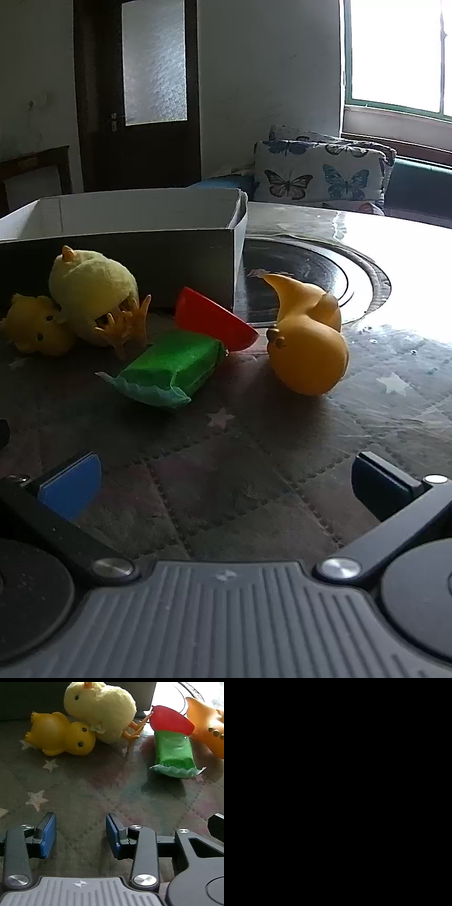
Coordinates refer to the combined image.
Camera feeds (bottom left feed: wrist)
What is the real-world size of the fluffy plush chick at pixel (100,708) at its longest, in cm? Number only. 8.6
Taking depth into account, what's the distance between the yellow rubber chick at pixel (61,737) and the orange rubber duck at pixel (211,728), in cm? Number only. 17.6
